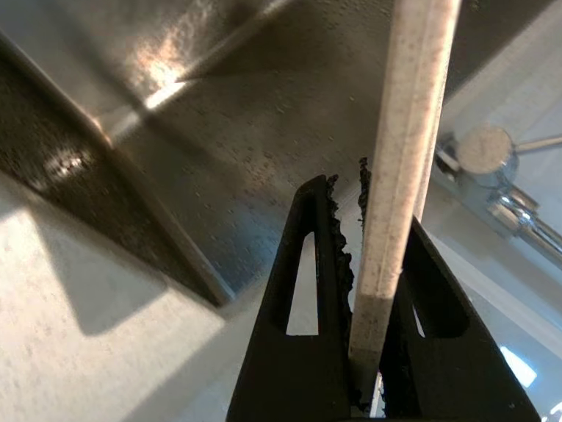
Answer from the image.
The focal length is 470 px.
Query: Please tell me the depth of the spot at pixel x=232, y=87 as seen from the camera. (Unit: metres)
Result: Depth: 0.46 metres.
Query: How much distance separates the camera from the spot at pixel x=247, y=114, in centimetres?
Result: That's 45 centimetres.
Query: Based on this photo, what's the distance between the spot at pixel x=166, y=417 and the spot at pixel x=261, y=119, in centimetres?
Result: 28 centimetres or so.
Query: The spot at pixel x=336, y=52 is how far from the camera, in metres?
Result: 0.46 metres, roughly.
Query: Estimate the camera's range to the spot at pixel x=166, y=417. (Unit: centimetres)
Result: The spot at pixel x=166, y=417 sits about 43 centimetres away.
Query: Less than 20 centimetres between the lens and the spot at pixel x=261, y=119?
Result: Nope
